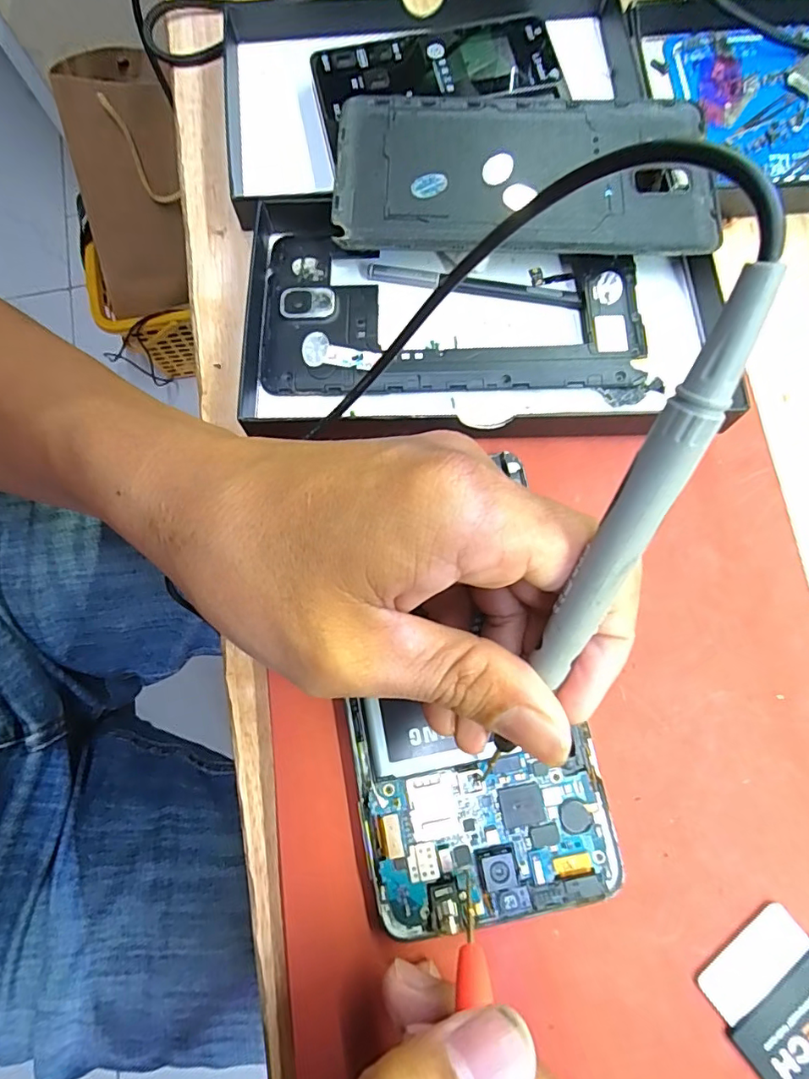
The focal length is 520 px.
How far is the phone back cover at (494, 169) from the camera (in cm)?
21.0
